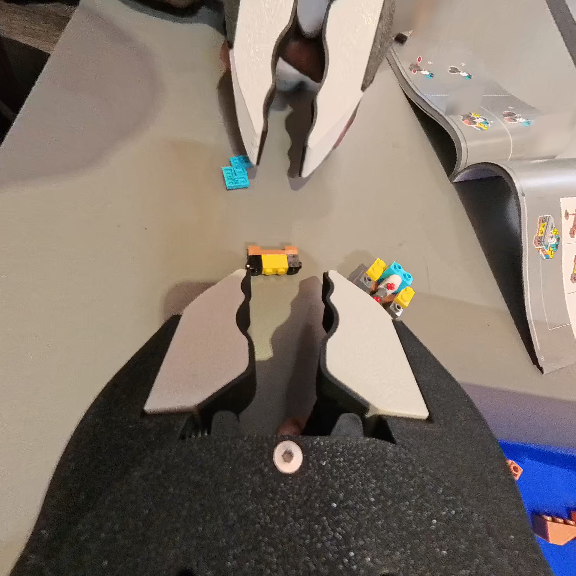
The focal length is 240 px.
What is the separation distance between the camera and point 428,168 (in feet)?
0.715

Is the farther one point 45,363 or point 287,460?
point 45,363

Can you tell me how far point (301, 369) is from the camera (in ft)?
0.478

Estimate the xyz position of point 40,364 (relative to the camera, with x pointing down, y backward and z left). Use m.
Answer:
(0.038, -0.121, 0.123)

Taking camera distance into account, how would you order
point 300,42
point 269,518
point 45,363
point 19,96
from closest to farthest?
1. point 269,518
2. point 45,363
3. point 300,42
4. point 19,96

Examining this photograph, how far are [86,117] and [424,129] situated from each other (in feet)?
0.920

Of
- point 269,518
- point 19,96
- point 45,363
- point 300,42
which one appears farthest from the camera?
point 19,96

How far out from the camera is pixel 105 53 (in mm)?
184

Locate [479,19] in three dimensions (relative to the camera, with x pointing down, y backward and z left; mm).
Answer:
(-355, -319, -253)

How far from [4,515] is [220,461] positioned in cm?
13.4

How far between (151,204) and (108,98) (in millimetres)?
92

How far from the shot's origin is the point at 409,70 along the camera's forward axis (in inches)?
9.80

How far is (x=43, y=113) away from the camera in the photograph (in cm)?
16.0

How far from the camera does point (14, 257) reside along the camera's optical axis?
13.2 cm

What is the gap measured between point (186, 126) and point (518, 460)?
0.318 m

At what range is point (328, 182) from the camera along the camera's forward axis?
0.627 feet

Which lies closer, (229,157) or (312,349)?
(312,349)

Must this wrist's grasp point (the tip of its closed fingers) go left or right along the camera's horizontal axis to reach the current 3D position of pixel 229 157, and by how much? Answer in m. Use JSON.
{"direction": "left", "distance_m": 0.044}

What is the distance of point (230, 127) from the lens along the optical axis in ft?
0.615

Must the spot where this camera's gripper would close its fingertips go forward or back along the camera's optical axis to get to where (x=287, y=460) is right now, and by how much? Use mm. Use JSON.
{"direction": "back", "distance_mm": 92}

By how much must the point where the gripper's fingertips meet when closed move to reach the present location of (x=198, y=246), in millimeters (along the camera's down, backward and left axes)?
(-18, -10, 57)

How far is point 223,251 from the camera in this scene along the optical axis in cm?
15.7

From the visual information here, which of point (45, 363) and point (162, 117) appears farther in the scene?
point (162, 117)

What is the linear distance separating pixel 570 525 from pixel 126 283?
0.955 feet

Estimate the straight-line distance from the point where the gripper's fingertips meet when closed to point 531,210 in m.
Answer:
0.187

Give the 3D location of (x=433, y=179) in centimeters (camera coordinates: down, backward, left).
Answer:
(-9.6, -21.5, -13.0)

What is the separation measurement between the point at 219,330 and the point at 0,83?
283 millimetres
